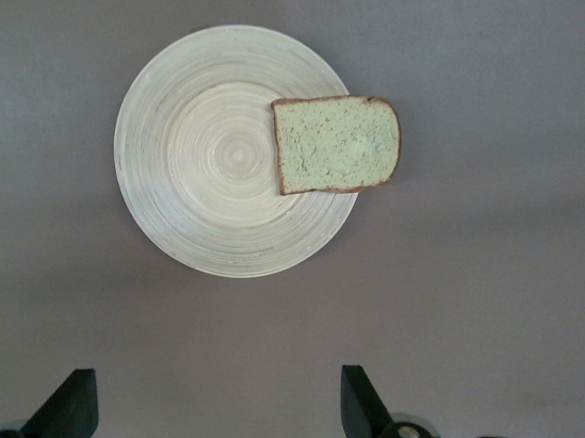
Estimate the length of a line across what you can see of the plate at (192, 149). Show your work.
True size: about 30.2 cm
Edge pixels: (222, 26), (243, 277)
Size in the image = sqrt((243 - 222)^2 + (277 - 26)^2) = 252 px
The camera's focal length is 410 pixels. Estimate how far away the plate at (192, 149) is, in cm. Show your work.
Depth = focal length * true size / size in the image = 410 * 30.2 / 252 = 49.1 cm
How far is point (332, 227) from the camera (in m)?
0.514
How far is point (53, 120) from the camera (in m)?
0.527
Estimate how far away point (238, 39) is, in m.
0.467
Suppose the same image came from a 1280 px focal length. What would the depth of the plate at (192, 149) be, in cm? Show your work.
Depth = focal length * true size / size in the image = 1280 * 30.2 / 252 = 153.4 cm
